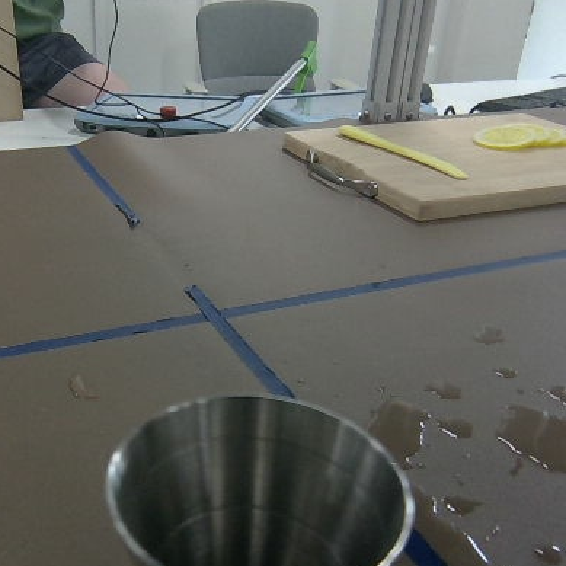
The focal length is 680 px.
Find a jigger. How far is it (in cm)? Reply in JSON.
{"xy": [262, 512], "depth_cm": 14.9}
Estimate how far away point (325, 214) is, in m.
0.548
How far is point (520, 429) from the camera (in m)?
0.309
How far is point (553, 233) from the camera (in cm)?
51.9
